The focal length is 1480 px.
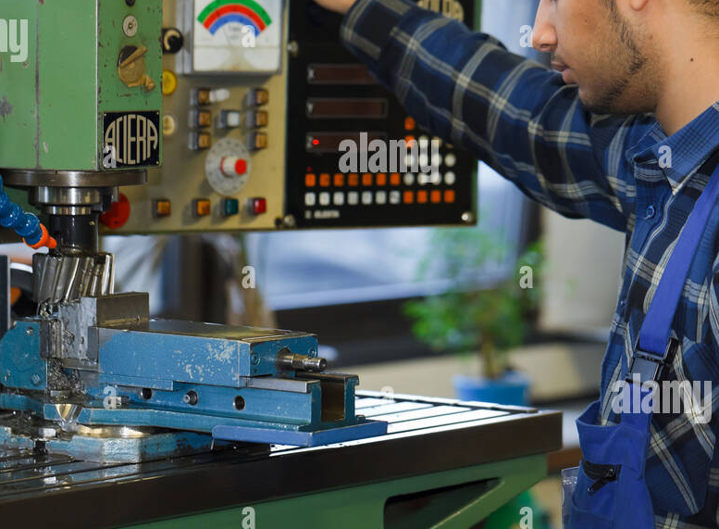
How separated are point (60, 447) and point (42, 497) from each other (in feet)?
0.59

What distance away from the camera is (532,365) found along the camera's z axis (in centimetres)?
498

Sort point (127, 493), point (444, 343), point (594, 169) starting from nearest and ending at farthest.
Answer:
point (127, 493) → point (594, 169) → point (444, 343)

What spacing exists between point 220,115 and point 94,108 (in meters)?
0.49

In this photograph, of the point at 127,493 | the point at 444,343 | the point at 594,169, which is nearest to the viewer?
the point at 127,493

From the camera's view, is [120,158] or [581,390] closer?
[120,158]

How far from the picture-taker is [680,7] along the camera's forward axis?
1.63 metres

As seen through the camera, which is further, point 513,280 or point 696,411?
point 513,280

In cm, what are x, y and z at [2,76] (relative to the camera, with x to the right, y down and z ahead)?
(-37, -19, 153)

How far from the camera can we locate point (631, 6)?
1.64 meters

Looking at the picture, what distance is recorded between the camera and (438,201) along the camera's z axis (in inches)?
86.1

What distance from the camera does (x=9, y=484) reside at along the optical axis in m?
1.42

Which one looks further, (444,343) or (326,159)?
(444,343)

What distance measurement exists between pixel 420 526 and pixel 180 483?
19.8 inches

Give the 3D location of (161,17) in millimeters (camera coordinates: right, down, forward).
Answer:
(-211, -264, 1569)

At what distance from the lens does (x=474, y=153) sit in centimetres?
215

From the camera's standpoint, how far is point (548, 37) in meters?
1.73

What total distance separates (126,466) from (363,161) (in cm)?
73

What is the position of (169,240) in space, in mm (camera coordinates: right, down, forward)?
(-449, -57, 3506)

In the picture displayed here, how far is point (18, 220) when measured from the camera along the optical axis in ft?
5.13

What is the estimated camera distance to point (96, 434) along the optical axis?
155 centimetres

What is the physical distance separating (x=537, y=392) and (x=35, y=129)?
11.9 ft

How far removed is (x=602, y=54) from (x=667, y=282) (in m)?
0.29
